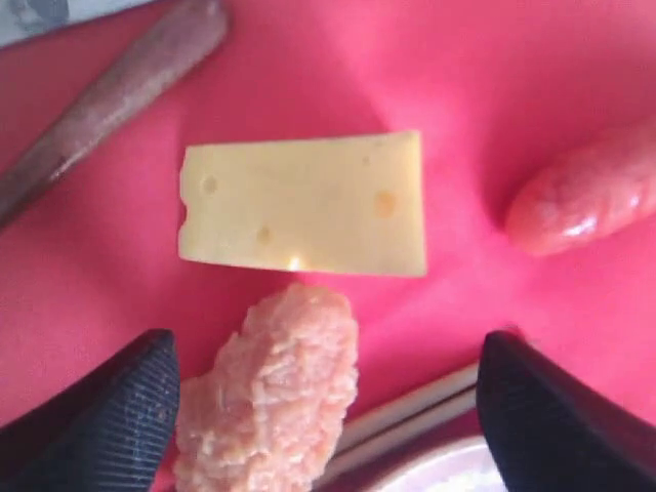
(1) Looking at the image, how far left or right of the fingertips is the sausage at (584,200) (centimetres)? Leave out the unit. Count right as positive.
Solution: +7.1
(2) To have my jaws aim straight at the spoon handle at (114,92), which way in my camera view: up or down?
Solution: up
(3) fingertips to the spoon handle at (114,92), forward component along the gripper's pointing direction only (centimetres)? Leave out the unit.
Solution: 3.6
(4) How far do I shift left or right to line up with the spoon handle at (114,92) (centimetres)? Leave out the unit. Count right as positive.
Solution: -5.6
(5) Tell me how the hand must move, in its own frame, to be at the cheese wedge at (302,205). (in centimetres) Leave out the unit. Use signs: + is right and down and forward.
Solution: [-0.7, -3.6, +1.4]
(6) Relative to the gripper, is the chopsticks at (410,415) on the left? Yes or no?
Solution: no
